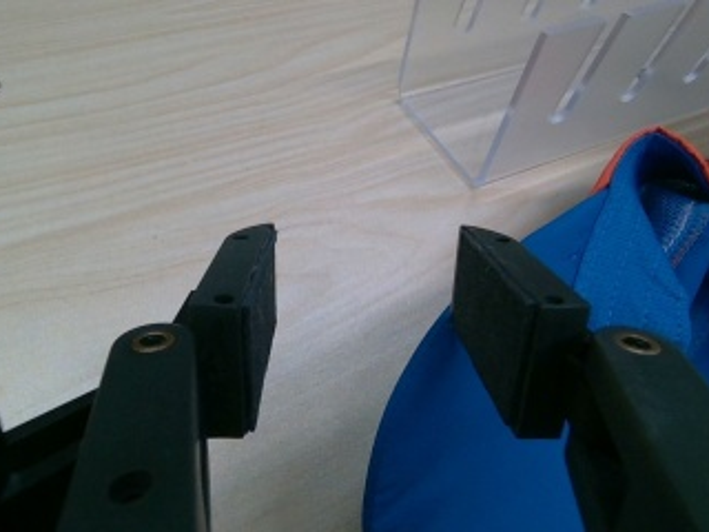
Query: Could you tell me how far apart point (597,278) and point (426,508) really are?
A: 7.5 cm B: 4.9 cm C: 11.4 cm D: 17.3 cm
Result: A
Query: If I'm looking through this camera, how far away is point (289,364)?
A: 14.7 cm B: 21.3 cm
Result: A
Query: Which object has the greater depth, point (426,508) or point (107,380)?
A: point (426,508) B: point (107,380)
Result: A
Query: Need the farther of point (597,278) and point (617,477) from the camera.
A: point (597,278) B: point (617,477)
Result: A
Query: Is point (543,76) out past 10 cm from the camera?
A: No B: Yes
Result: B
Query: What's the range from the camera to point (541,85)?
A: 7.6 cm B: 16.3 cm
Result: B
